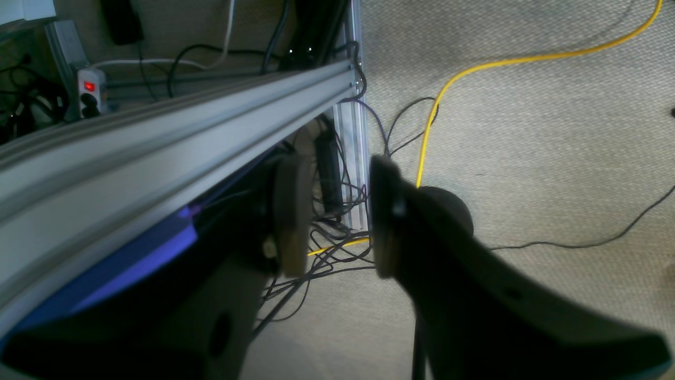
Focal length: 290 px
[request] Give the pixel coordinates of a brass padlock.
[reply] No brass padlock visible.
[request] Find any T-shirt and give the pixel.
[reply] No T-shirt in view.
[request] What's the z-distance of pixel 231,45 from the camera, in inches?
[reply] 29.2
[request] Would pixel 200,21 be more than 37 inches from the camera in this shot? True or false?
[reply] False.
